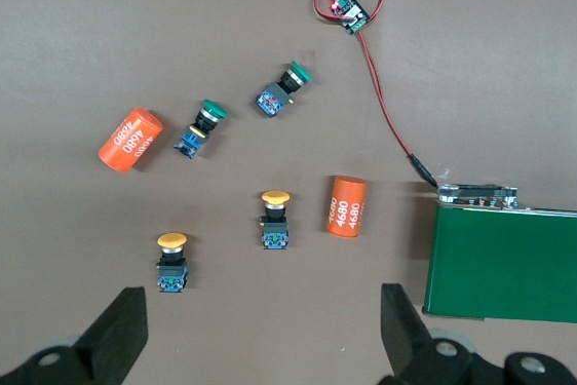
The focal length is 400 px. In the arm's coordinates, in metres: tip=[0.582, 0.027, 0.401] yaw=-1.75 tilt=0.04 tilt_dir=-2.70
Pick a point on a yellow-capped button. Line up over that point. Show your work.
Yellow-capped button: pixel (170, 240)
Where the gripper would land: (278, 152)
Offset right in the picture ≈ -0.153 m
Offset up in the picture ≈ -0.117 m
Picture right, in the arm's axes = (cos(yaw), sin(yaw)) = (cos(-1.75), sin(-1.75)) = (-0.178, -0.984)
Picture up, in the arm's axes = (-sin(yaw), cos(yaw)) = (0.984, -0.178)
Move = offset right × picture right + offset up × picture up = -0.153 × (-0.178, -0.984) + (-0.117) × (0.984, -0.178) = (-0.088, 0.171) m
New position = tip + move = (0.582, 0.027) + (-0.088, 0.171) = (0.494, 0.198) m
Length of the move = √((-0.088)² + 0.171²) = 0.192 m
Already lined up (within 0.02 m)? 0.192 ≥ 0.02, so no
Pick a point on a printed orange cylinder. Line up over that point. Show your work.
Printed orange cylinder: pixel (141, 127)
Where the gripper would land: (278, 152)
Offset right in the picture ≈ -0.178 m
Offset up in the picture ≈ 0.043 m
Picture right, in the arm's axes = (cos(yaw), sin(yaw)) = (cos(-1.75), sin(-1.75)) = (-0.178, -0.984)
Picture up, in the arm's axes = (-sin(yaw), cos(yaw)) = (0.984, -0.178)
Move = offset right × picture right + offset up × picture up = -0.178 × (-0.178, -0.984) + 0.043 × (0.984, -0.178) = (0.074, 0.167) m
New position = tip + move = (0.582, 0.027) + (0.074, 0.167) = (0.656, 0.194) m
Length of the move = √(0.074² + 0.167²) = 0.183 m
Already lined up (within 0.02 m)? 0.183 ≥ 0.02, so no
